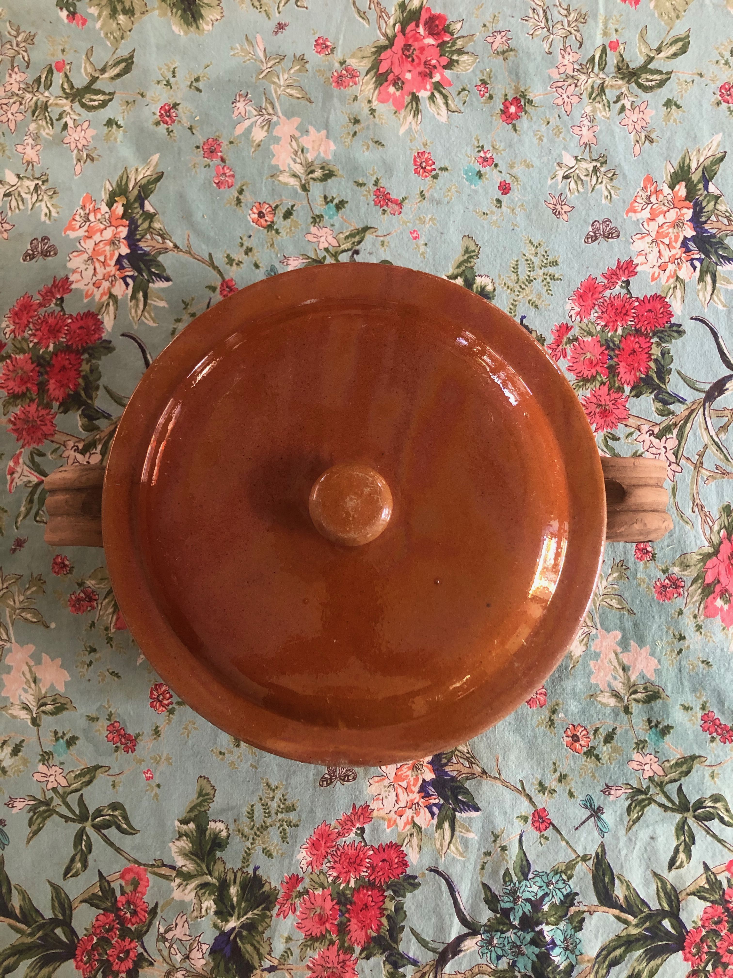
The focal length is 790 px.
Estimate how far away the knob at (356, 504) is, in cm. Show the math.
Endpoints: (308, 504), (392, 504)
Real size: about 3.7 cm
Size in pixels = 392 - 308 = 84 px
Depth = focal length * real size / size in pixels = 790 * 3.7 / 84 = 34.8 cm
